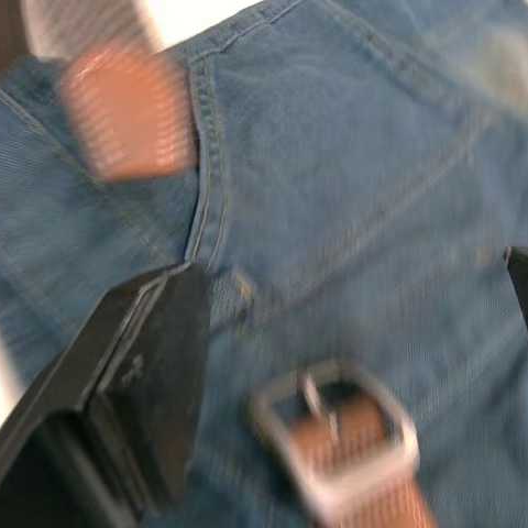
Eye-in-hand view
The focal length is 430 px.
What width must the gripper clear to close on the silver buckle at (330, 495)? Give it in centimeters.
4.3cm or so.
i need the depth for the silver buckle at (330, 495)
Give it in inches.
It's roughly 4.9in from the lens.
